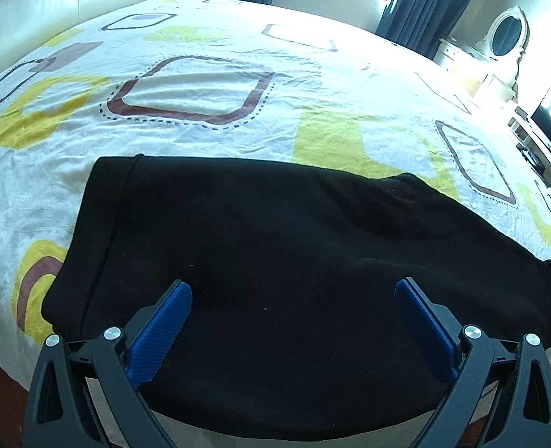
Point to the bed. If something is missing from the image, reply "null".
212,130
Work out how far the surface at 165,270 is from the camera's viewpoint. Answer in centimetres. Roughly is fine. Digits only.
13
